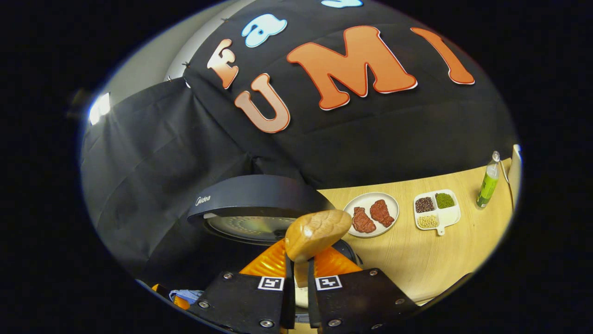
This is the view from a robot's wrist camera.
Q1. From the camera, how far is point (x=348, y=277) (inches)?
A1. 2.5 inches

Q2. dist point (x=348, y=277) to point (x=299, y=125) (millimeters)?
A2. 626 millimeters

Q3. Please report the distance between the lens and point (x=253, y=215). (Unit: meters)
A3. 0.126 meters

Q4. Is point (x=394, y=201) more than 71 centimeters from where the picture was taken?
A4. no

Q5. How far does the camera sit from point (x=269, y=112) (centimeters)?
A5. 65.6 centimeters

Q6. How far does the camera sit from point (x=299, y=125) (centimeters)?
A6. 61.8 centimeters

